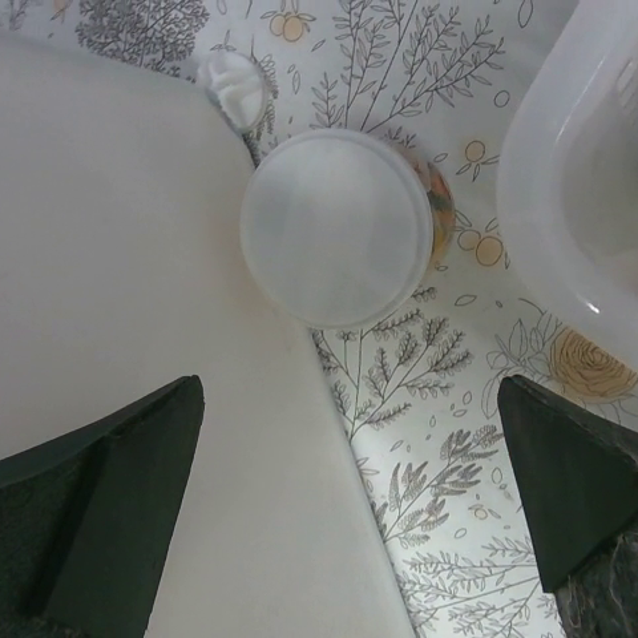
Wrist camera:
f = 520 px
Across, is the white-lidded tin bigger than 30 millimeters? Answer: Yep
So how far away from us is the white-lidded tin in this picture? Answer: It's roughly 169 millimeters from the lens.
